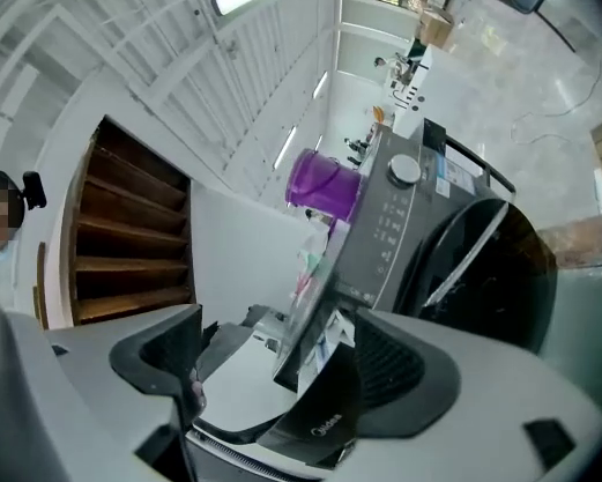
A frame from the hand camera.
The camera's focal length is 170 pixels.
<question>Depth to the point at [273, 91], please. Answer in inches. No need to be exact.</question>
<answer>approx. 96 inches</answer>
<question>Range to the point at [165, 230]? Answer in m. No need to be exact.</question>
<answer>approx. 1.46 metres</answer>
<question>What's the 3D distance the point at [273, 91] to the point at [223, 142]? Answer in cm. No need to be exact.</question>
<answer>approx. 141 centimetres</answer>
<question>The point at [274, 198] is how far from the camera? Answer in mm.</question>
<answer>approx. 4715 millimetres</answer>
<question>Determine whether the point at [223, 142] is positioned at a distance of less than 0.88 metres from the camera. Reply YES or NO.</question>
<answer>NO</answer>
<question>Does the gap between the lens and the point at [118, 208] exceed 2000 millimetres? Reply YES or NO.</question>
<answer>NO</answer>
